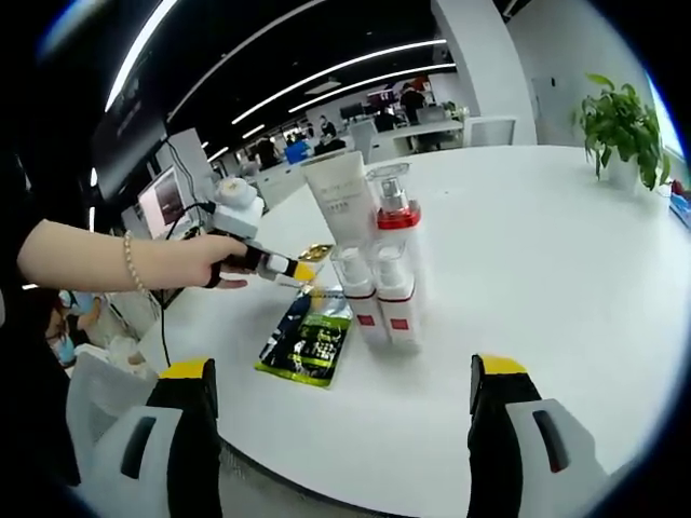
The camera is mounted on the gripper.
Query: Report the depth value at the surface at (x=325, y=393).
(A) 0.208 meters
(B) 0.399 meters
Result: (A) 0.208 meters
Query: Depth to the surface at (x=411, y=331), please.
(A) 0.189 meters
(B) 0.268 meters
Result: (A) 0.189 meters
Query: How far back from the lens is the surface at (x=466, y=91)?
(A) 8.923 meters
(B) 4.119 meters
(C) 1.902 meters
(D) 0.878 meters
Result: (C) 1.902 meters
Query: I need to know: is the surface at (x=295, y=418) over 0.3 meters from the camera?
(A) Yes
(B) No
Result: (B) No
Query: Check which of the surface at (x=217, y=348) and the surface at (x=316, y=148) is farther from the camera.
(A) the surface at (x=217, y=348)
(B) the surface at (x=316, y=148)
Result: (B) the surface at (x=316, y=148)
Query: How far is the surface at (x=334, y=150) from where the picture was taken?
(A) 2.480 meters
(B) 4.049 meters
Result: (A) 2.480 meters
Query: I'd like to know the distance between the surface at (x=217, y=348) and the surface at (x=411, y=331).
(A) 0.308 meters
(B) 0.161 meters
Result: (A) 0.308 meters
